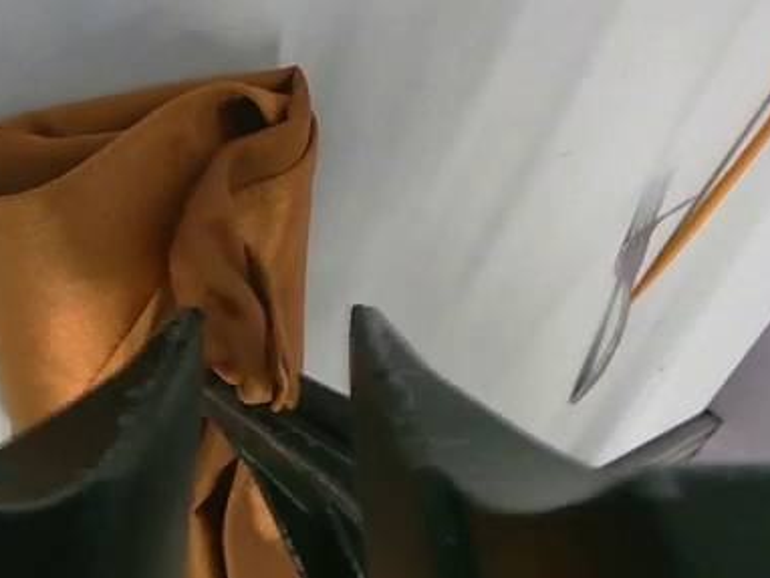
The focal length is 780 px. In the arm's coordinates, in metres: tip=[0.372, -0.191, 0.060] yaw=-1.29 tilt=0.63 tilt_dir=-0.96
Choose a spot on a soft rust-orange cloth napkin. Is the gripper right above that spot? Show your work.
Soft rust-orange cloth napkin: at (111, 212)
Where the gripper would land: (235, 275)
Offset right in the picture ≈ -0.018 m
Offset up in the picture ≈ 0.014 m
Picture right, in the arm's axes = (cos(yaw), sin(yaw)) = (cos(-1.29), sin(-1.29)) = (0.277, -0.961)
Picture up, in the arm's axes = (-sin(yaw), cos(yaw)) = (0.961, 0.277)
Move = offset right × picture right + offset up × picture up = -0.018 × (0.277, -0.961) + 0.014 × (0.961, 0.277) = (0.008, 0.021) m
Goal = tip + move = (0.372, -0.191) + (0.008, 0.021) = (0.380, -0.170) m
Distance to move = √(0.008² + 0.021²) = 0.022 m
Lined up (within 0.02 m)? 0.022 ≥ 0.02, so no
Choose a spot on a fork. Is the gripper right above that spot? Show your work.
Fork: at (631, 252)
Where the gripper would land: (235, 275)
Offset right in the picture ≈ 0.242 m
Offset up in the picture ≈ -0.144 m (measured parallel to the ground, though from here the point appears above the landing spot)
Picture right, in the arm's axes = (cos(yaw), sin(yaw)) = (cos(-1.29), sin(-1.29)) = (0.277, -0.961)
Picture up, in the arm's axes = (-sin(yaw), cos(yaw)) = (0.961, 0.277)
Move = offset right × picture right + offset up × picture up = 0.242 × (0.277, -0.961) + (-0.144) × (0.961, 0.277) = (-0.071, -0.272) m
Goal = tip + move = (0.372, -0.191) + (-0.071, -0.272) = (0.301, -0.463) m
Distance to move = √((-0.071)² + (-0.272)²) = 0.281 m
Lined up (within 0.02 m)? 0.281 ≥ 0.02, so no
